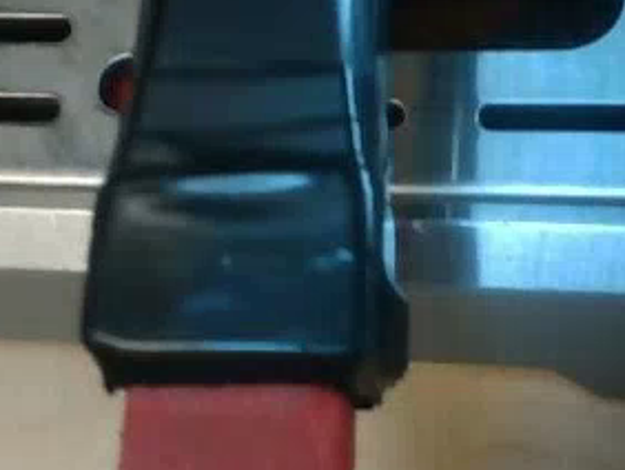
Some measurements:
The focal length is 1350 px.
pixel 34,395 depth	281 millimetres
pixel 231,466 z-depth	111 millimetres
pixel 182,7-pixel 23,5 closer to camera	pixel 182,7
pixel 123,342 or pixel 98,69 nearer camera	pixel 123,342
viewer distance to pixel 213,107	119 millimetres
